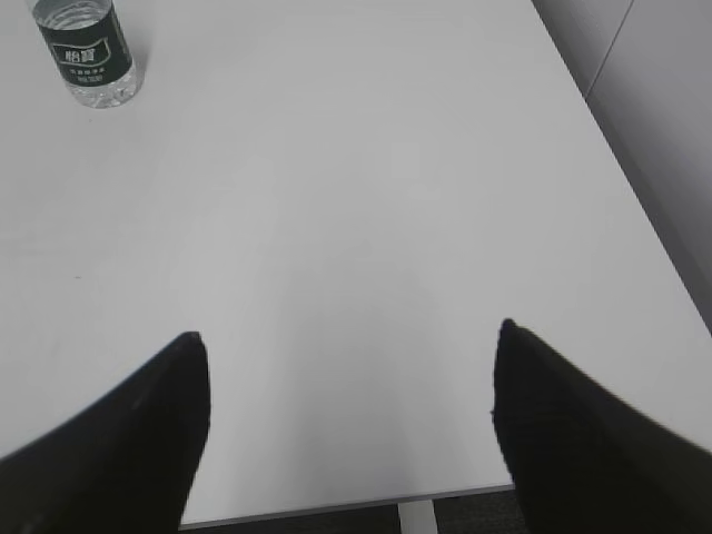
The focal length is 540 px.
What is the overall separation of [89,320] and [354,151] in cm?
23.9

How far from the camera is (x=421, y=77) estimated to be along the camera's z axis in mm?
525

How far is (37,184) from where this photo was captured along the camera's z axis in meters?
0.42

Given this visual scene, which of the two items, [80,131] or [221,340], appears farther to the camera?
[80,131]

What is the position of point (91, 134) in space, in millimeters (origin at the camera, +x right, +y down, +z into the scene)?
(-221, -94, 456)

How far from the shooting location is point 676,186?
50.2 centimetres

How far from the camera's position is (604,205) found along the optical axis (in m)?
0.45

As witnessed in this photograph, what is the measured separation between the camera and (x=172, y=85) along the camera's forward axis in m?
0.50

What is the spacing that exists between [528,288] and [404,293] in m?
0.09

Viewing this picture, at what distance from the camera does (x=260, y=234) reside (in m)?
0.41

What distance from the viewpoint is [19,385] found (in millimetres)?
333

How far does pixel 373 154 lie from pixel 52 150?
0.26m

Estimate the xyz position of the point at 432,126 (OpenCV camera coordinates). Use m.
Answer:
(0.066, -0.108, 0.487)

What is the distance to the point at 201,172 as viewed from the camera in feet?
1.44

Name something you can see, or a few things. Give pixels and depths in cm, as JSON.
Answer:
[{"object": "dark green label", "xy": [85, 53], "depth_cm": 43.8}]

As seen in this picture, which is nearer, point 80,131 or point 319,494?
point 319,494

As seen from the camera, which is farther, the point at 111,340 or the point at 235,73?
the point at 235,73

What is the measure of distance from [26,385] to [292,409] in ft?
0.53
